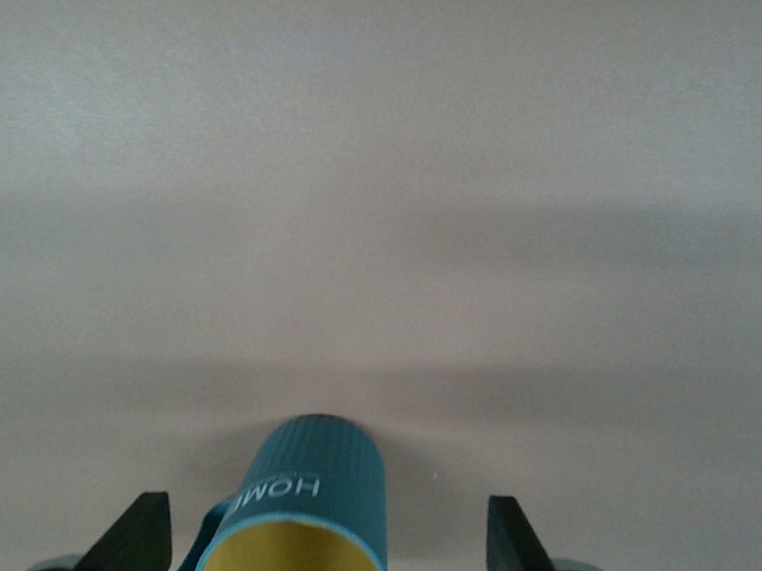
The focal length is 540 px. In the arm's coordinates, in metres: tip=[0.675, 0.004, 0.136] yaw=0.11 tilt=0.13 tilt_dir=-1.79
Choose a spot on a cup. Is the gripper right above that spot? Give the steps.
Cup: pixel (284, 566)
Where the gripper would land: (358, 359)
Gap right in the image ~ -0.040 m
Gap up in the image ~ -0.109 m
Image right, in the arm's axes = (cos(yaw), sin(yaw)) = (cos(0.11), sin(0.11)) = (0.994, 0.110)
Image up, in the arm's axes = (-sin(yaw), cos(yaw)) = (-0.110, 0.994)
Move = gap right * image right + gap up * image up = -0.040 * (0.994, 0.110) + (-0.109) * (-0.110, 0.994) = (-0.028, -0.113) m
Target = tip + move = (0.675, 0.004) + (-0.028, -0.113) = (0.647, -0.109) m
Distance to move = sqrt((-0.028)**2 + (-0.113)**2) = 0.116 m
Lined up (within 0.02 m)? 0.116 >= 0.02, so no
